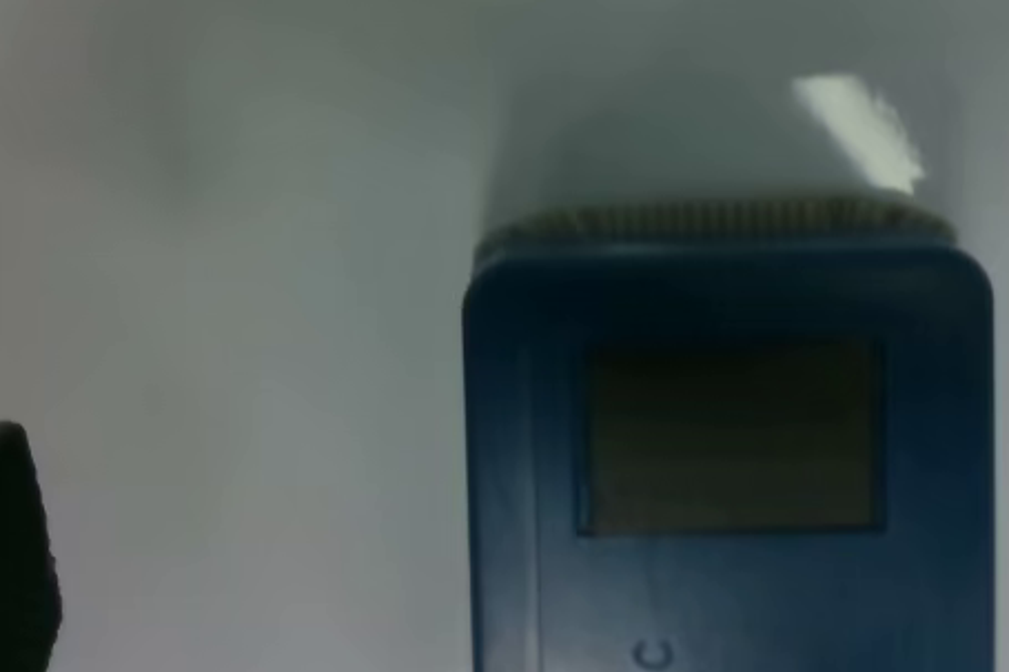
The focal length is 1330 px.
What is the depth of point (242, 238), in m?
0.152
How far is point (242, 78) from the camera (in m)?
0.151
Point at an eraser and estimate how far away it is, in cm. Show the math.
Location: (728, 475)
Edges: (471, 466), (992, 466)
Apparent size = 992 - 471 = 521 px
Real size ~ 5.1 cm
Distance = focal length * real size / apparent size = 1330 * 5.1 / 521 = 13.0 cm
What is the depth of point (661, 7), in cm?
14.9
